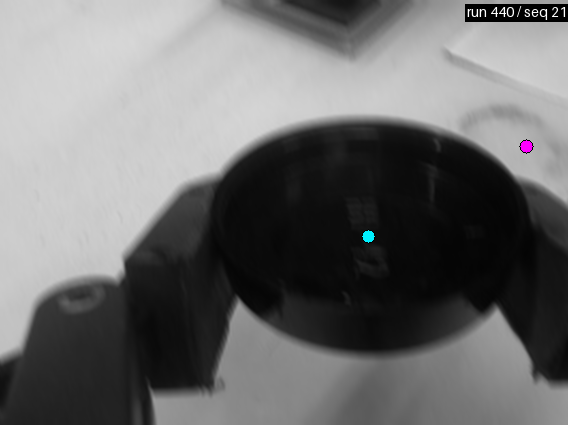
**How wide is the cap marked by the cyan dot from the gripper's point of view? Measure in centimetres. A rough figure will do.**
Maybe 6cm.

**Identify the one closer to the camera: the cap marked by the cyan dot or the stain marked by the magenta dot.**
The closer one is the cap.

